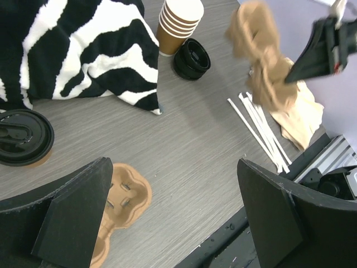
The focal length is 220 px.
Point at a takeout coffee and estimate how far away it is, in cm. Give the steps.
Location: (24, 138)
Edge pixels: (27, 109), (27, 164)
Size in the image = 164 − 109 = 55 px
True size ≈ 8.5 cm
Depth = focal length × true size ÷ size in the image = 220 × 8.5 ÷ 55 = 34.0 cm
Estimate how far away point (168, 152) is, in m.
0.501
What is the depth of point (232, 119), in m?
0.599
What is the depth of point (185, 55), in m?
0.521
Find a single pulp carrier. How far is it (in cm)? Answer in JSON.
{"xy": [120, 207], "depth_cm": 42.2}
